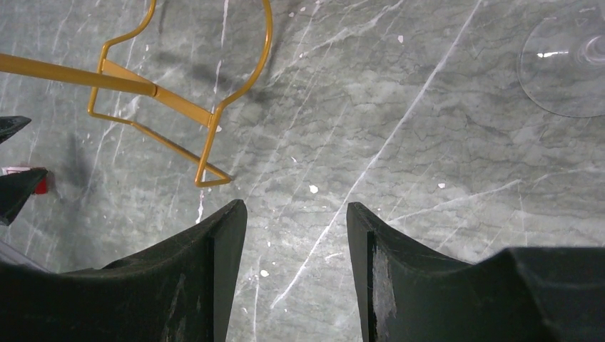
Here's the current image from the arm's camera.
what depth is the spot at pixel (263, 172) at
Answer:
27.5 centimetres.
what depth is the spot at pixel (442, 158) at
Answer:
21.3 centimetres.
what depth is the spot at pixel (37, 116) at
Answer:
42.3 centimetres.
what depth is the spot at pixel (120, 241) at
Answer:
36.6 centimetres.
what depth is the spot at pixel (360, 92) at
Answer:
23.4 centimetres.
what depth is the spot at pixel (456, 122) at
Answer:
20.8 centimetres.
